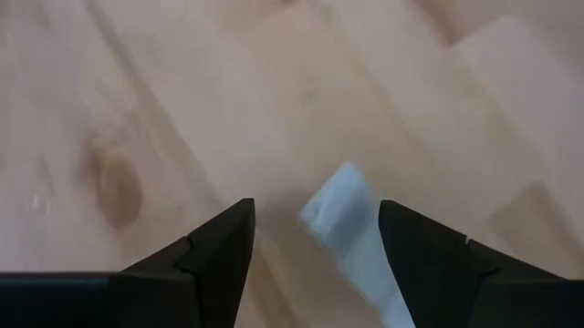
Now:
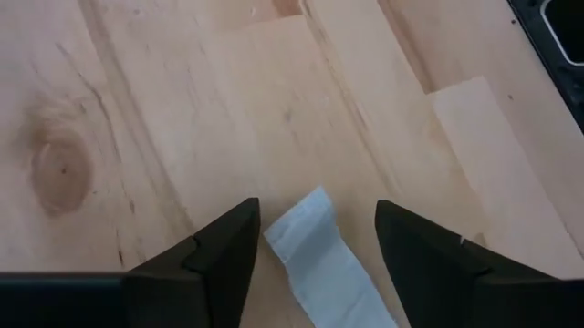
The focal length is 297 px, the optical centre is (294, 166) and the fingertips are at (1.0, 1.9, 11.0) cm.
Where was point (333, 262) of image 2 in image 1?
[370, 242]
